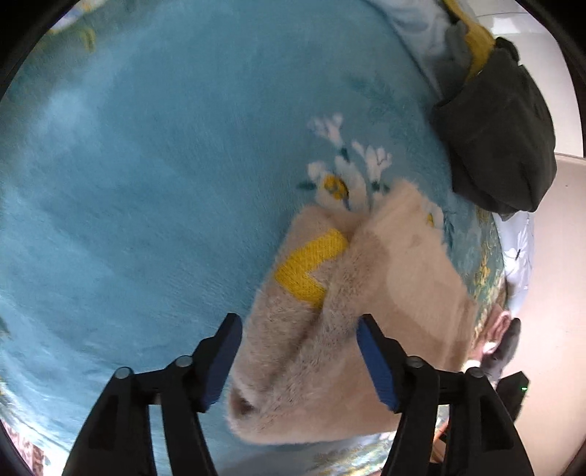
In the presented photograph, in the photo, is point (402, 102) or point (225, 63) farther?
point (402, 102)

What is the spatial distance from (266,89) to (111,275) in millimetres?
113

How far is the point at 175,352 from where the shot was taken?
0.317 feet

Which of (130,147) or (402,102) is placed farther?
(402,102)

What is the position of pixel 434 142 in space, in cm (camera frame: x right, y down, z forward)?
(13.1, -10.2, 16.3)

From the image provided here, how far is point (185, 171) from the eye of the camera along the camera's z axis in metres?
0.08

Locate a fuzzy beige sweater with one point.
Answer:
[366,293]

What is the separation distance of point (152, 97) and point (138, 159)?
0.03 metres

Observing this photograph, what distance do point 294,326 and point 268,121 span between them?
10.0 cm

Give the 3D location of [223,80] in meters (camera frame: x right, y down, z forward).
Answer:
(-0.033, -0.079, 0.079)

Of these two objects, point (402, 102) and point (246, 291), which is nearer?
point (246, 291)

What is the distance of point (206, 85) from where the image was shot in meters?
0.08

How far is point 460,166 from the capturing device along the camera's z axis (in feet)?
0.61

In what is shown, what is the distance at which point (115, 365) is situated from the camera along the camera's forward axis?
8.3cm

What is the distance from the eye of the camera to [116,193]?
71 millimetres

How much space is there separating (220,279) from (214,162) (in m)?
0.05

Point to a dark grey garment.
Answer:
(501,135)

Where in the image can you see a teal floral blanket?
[146, 182]

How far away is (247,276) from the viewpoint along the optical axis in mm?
106

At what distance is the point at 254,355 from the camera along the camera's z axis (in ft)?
0.34
